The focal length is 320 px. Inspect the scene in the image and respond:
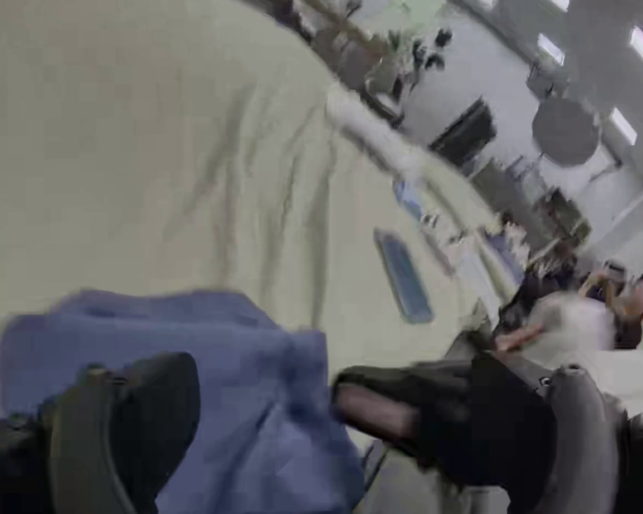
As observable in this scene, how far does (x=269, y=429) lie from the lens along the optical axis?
0.690 ft

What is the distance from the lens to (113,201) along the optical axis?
0.215 m

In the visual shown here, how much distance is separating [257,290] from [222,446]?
136mm

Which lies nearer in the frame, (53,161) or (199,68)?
(53,161)

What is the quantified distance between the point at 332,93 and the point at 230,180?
56.0 cm

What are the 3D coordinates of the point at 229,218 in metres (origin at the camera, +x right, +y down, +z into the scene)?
(-0.089, -0.036, 0.296)

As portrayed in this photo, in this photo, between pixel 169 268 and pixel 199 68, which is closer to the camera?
pixel 169 268

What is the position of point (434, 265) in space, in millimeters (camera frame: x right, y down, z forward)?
(214, 20, 579)

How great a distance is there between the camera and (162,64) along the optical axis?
34.2 cm

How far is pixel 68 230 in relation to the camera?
0.579 feet

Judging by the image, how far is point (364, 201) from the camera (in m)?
0.519

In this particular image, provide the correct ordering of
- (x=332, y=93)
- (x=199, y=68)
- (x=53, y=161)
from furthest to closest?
(x=332, y=93)
(x=199, y=68)
(x=53, y=161)

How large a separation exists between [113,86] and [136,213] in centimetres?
17.1

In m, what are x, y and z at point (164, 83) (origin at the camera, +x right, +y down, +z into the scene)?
(-0.201, -0.210, 0.325)

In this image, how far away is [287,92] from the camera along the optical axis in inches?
22.56

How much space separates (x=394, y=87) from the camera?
3.976 m

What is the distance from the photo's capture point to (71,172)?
194 millimetres

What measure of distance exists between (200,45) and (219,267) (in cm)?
43.1

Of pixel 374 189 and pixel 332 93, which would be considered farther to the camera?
pixel 332 93

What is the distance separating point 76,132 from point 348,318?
0.324 m

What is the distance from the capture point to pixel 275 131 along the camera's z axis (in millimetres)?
448

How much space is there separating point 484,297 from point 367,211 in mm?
413

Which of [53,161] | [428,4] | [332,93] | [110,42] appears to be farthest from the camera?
[428,4]
